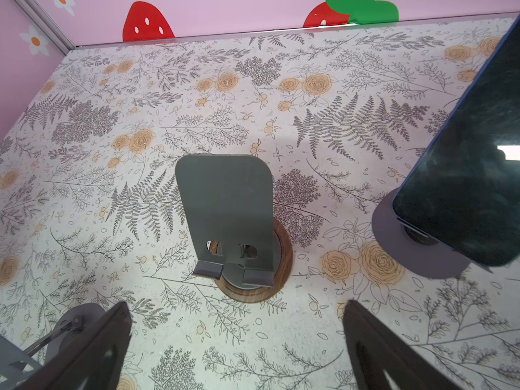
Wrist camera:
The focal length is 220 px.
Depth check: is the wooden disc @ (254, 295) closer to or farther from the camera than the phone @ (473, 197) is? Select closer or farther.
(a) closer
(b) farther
b
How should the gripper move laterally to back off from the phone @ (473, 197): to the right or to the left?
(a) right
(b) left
b
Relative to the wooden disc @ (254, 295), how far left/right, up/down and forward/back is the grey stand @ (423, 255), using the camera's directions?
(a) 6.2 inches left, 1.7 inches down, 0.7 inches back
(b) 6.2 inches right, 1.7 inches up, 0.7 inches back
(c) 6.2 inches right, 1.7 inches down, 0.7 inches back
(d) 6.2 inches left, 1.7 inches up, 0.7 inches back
b
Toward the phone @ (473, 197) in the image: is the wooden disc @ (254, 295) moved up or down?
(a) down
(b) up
b
